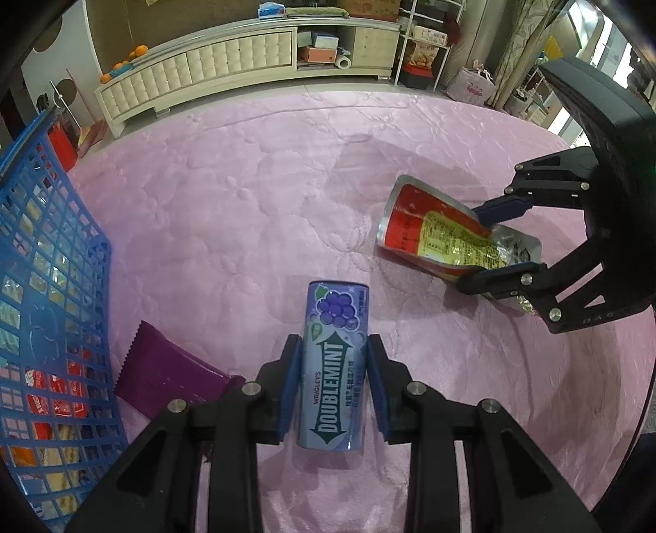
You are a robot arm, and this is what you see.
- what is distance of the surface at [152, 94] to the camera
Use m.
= 0.800
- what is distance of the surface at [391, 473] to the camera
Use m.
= 0.101
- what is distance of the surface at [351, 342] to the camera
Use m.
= 0.111
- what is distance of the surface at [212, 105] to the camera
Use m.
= 0.947
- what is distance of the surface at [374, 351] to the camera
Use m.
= 0.105
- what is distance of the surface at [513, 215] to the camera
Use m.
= 0.139
